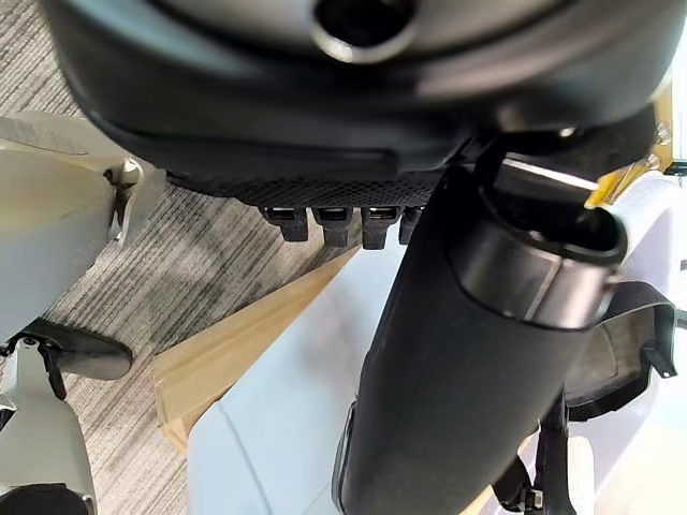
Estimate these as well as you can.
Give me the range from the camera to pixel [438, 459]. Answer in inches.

2.9 in

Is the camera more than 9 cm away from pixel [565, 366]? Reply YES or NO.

NO

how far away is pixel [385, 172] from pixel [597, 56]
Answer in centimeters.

3.3 cm

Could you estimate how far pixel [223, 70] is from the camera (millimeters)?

43 mm

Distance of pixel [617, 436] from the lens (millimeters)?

421 mm

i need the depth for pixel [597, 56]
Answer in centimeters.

4.2 cm

